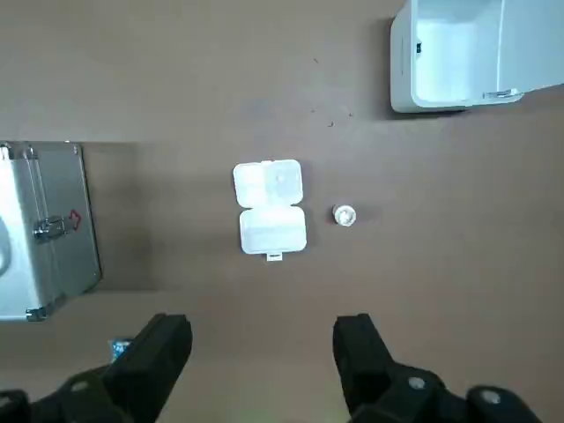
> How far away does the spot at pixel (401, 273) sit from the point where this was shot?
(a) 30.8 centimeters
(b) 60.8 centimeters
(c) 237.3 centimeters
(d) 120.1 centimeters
(b) 60.8 centimeters
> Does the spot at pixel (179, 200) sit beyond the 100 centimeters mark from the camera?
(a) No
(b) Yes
(a) No
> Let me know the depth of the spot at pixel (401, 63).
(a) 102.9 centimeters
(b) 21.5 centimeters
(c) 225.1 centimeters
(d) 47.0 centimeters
(d) 47.0 centimeters
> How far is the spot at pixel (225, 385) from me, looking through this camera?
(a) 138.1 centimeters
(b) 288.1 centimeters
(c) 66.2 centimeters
(c) 66.2 centimeters
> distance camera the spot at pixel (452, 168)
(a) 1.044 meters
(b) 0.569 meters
(b) 0.569 meters
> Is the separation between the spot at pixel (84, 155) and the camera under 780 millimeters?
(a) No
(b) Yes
(b) Yes
